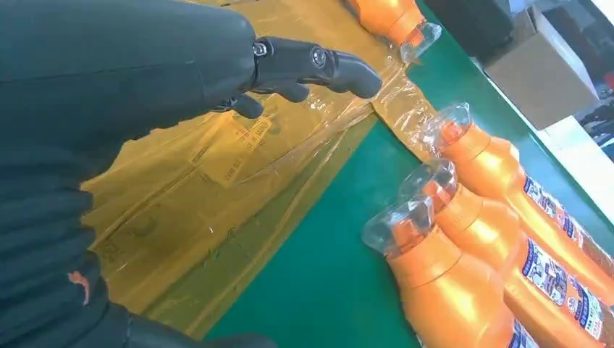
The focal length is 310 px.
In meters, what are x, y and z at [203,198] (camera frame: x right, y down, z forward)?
(-0.070, 0.015, 0.200)

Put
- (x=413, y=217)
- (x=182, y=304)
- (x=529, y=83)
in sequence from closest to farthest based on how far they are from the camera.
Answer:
(x=182, y=304), (x=413, y=217), (x=529, y=83)

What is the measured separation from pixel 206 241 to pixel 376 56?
0.340m

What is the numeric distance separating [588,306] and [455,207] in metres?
0.154

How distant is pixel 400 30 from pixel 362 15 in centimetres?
5.4

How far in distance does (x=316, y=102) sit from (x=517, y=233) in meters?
0.221

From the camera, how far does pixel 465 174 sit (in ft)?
1.115

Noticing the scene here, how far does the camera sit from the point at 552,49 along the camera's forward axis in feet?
2.019

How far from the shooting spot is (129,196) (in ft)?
0.577

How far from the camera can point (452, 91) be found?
526 mm

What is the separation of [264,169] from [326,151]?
0.240 feet

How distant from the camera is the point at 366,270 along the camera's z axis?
0.828 feet

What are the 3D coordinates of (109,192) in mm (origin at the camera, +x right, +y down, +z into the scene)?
(-112, 9, 171)

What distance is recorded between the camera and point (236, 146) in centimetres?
23.1

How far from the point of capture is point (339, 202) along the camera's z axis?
270 mm

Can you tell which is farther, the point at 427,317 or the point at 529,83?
the point at 529,83

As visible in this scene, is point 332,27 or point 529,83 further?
point 529,83

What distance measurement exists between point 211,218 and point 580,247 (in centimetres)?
38.8

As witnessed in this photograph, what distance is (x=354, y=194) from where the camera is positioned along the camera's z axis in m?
0.285

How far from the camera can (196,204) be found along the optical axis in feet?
0.641

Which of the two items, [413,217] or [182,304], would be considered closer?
[182,304]

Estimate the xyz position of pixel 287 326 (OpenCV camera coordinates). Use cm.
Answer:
(-1.5, 9.5, 19.4)

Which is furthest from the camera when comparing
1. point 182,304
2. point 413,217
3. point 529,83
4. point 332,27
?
point 529,83
